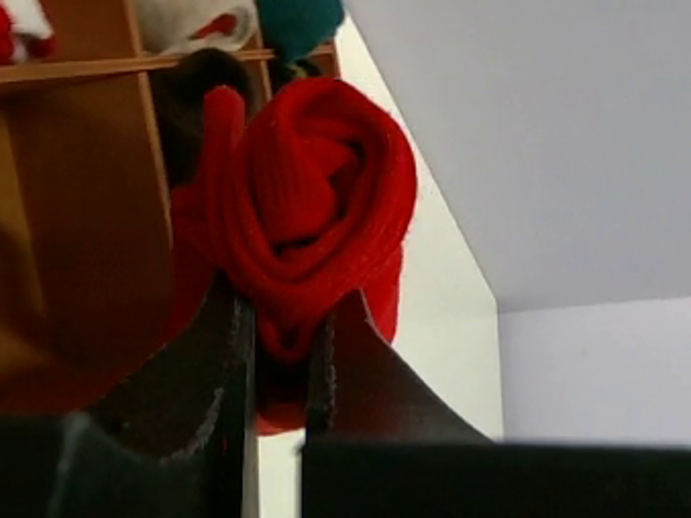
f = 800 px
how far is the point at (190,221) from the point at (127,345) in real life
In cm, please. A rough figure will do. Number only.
11
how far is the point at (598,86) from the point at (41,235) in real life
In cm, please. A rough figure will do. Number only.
50
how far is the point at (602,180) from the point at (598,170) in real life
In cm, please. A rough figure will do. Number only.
2
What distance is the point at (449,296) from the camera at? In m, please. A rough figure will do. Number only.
0.77
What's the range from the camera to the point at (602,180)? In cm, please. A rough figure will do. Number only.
75
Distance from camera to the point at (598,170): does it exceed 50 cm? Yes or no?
Yes.
